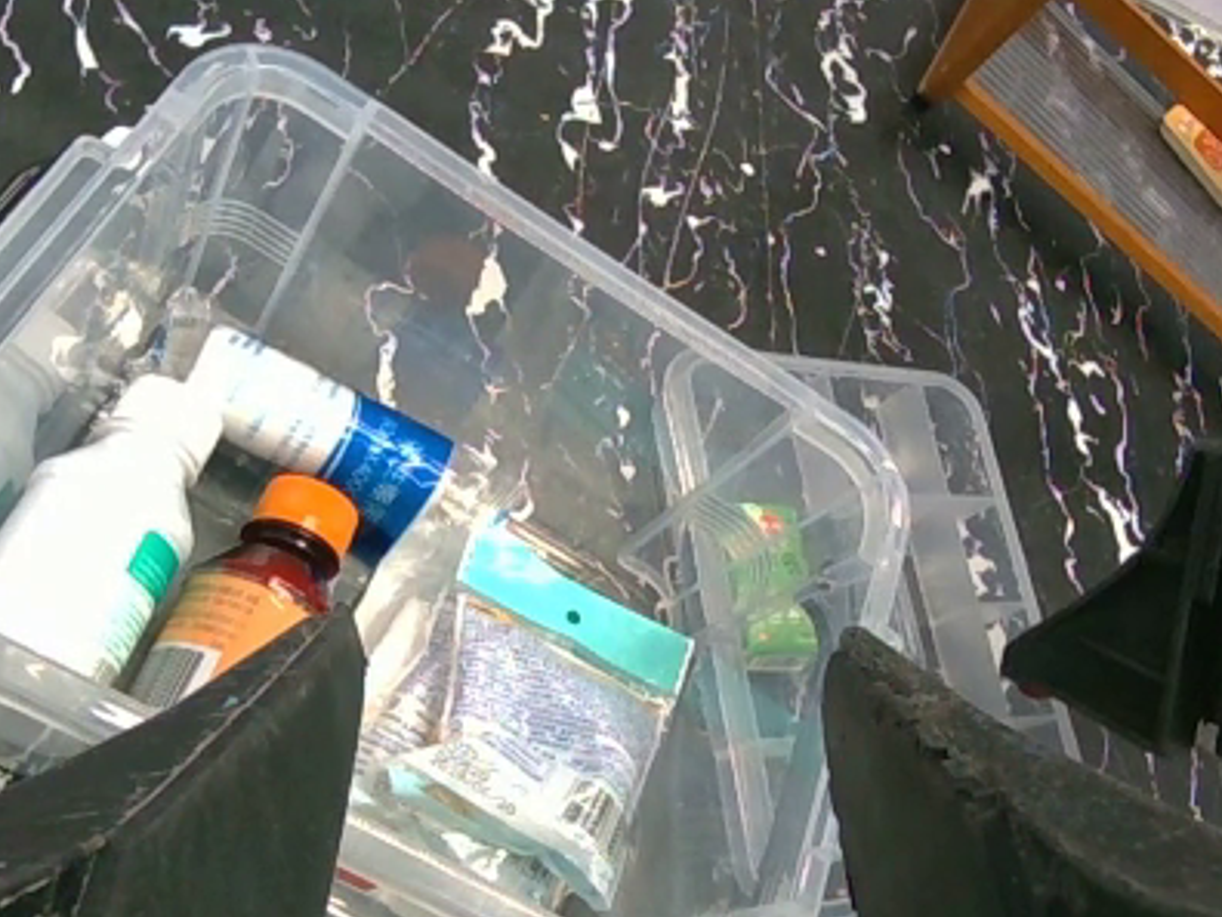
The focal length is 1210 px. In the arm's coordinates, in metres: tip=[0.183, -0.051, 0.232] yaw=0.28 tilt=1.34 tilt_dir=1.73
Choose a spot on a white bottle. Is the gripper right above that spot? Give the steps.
White bottle: at (103, 532)
Where the gripper would land: (214, 871)
Gap right in the image ≈ -0.046 m
Gap up in the image ≈ 0.075 m
Image right, in the arm's axes = (cos(yaw), sin(yaw)) = (cos(0.28), sin(0.28)) = (0.961, 0.276)
Image up, in the arm's axes = (-sin(yaw), cos(yaw)) = (-0.276, 0.961)
Move = gap right × image right + gap up × image up = -0.046 × (0.961, 0.276) + 0.075 × (-0.276, 0.961) = (-0.065, 0.059) m
Goal = tip + move = (0.183, -0.051) + (-0.065, 0.059) = (0.118, 0.008) m
Length of the move = √((-0.065)² + 0.059²) = 0.088 m
Lined up (within 0.02 m)? 0.088 ≥ 0.02, so no
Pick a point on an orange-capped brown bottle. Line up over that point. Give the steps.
Orange-capped brown bottle: at (239, 594)
Where the gripper would land: (214, 871)
Gap right in the image ≈ -0.011 m, ignoring height (the point only appears right of the landing spot because of the viewpoint)
Gap up in the image ≈ 0.064 m
Image right, in the arm's axes = (cos(yaw), sin(yaw)) = (cos(0.28), sin(0.28)) = (0.961, 0.276)
Image up, in the arm's axes = (-sin(yaw), cos(yaw)) = (-0.276, 0.961)
Move = gap right × image right + gap up × image up = -0.011 × (0.961, 0.276) + 0.064 × (-0.276, 0.961) = (-0.028, 0.058) m
Goal = tip + move = (0.183, -0.051) + (-0.028, 0.058) = (0.155, 0.007) m
Length of the move = √((-0.028)² + 0.058²) = 0.064 m
Lined up to begin with (within 0.02 m)? 0.064 ≥ 0.02, so no
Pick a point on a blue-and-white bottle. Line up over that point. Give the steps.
Blue-and-white bottle: at (331, 433)
Where the gripper would land: (214, 871)
Gap right in the image ≈ 0.011 m
Gap up in the image ≈ 0.123 m
Image right, in the arm's axes = (cos(yaw), sin(yaw)) = (cos(0.28), sin(0.28)) = (0.961, 0.276)
Image up, in the arm's axes = (-sin(yaw), cos(yaw)) = (-0.276, 0.961)
Move = gap right × image right + gap up × image up = 0.011 × (0.961, 0.276) + 0.123 × (-0.276, 0.961) = (-0.023, 0.121) m
Goal = tip + move = (0.183, -0.051) + (-0.023, 0.121) = (0.160, 0.070) m
Length of the move = √((-0.023)² + 0.121²) = 0.123 m
Lined up to begin with (within 0.02 m)? 0.123 ≥ 0.02, so no
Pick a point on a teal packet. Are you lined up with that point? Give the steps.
Teal packet: at (547, 705)
Where the gripper would land: (214, 871)
Gap right in the image ≈ 0.076 m
Gap up in the image ≈ 0.045 m
Image right, in the arm's axes = (cos(yaw), sin(yaw)) = (cos(0.28), sin(0.28)) = (0.961, 0.276)
Image up, in the arm's axes = (-sin(yaw), cos(yaw)) = (-0.276, 0.961)
Move = gap right × image right + gap up × image up = 0.076 × (0.961, 0.276) + 0.045 × (-0.276, 0.961) = (0.061, 0.064) m
Goal = tip + move = (0.183, -0.051) + (0.061, 0.064) = (0.244, 0.013) m
Length of the move = √(0.061² + 0.064²) = 0.088 m
Lined up (within 0.02 m)? 0.088 ≥ 0.02, so no
